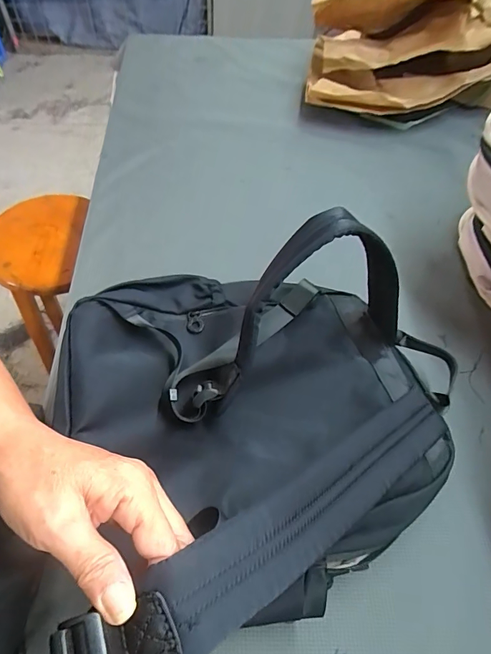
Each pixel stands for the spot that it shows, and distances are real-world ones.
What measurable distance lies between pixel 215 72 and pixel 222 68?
0.062ft

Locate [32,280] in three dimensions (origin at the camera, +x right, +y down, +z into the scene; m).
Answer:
(-0.446, -0.089, 0.837)

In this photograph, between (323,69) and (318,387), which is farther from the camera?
(323,69)

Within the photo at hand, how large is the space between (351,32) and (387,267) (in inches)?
29.61

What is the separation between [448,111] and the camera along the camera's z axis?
0.83 m

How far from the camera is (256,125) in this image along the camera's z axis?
31.48 inches

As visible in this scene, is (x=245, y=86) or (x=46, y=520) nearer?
(x=46, y=520)

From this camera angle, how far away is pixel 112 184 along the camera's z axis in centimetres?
70.9

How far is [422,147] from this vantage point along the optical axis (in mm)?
798

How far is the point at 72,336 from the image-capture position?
37.2 centimetres

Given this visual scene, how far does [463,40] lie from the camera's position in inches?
30.12

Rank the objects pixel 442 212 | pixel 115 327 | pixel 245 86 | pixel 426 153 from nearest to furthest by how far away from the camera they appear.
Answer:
pixel 115 327
pixel 442 212
pixel 426 153
pixel 245 86

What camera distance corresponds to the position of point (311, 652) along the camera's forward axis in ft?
1.05

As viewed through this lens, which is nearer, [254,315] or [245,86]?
[254,315]

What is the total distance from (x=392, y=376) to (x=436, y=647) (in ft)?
0.81

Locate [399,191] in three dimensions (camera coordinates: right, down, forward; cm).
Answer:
(24.3, -21.0, 69.5)

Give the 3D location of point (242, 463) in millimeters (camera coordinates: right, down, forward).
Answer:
(-4, 118, 333)

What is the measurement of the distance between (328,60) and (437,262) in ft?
1.67

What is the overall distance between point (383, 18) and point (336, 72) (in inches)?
4.64

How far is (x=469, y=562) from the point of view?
1.236 feet

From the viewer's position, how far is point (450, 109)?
32.68 inches

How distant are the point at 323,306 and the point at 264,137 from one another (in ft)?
1.48

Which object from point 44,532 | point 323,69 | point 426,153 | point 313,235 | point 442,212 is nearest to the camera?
point 44,532
